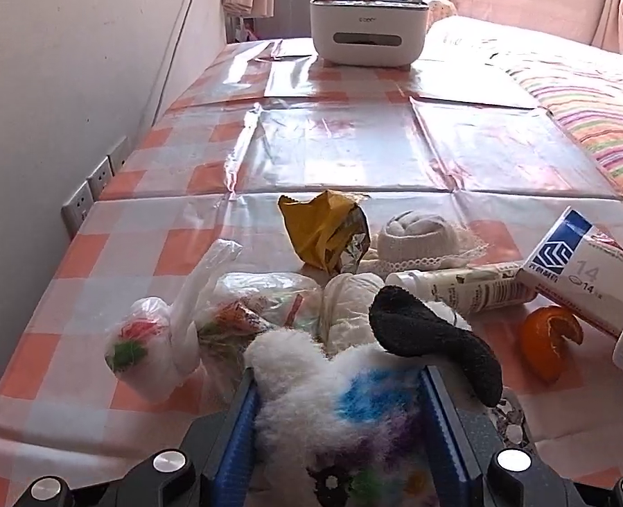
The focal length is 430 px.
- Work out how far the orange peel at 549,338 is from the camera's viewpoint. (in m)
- Maybe 0.205 m.
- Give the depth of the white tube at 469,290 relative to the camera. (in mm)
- Approximately 237 mm.
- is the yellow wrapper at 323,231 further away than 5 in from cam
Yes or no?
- Yes.
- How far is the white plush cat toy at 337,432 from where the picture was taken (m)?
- 0.096 m or so.
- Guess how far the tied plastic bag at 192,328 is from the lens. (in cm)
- About 19.7 cm.
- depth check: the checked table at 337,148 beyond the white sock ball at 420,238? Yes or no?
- Yes.
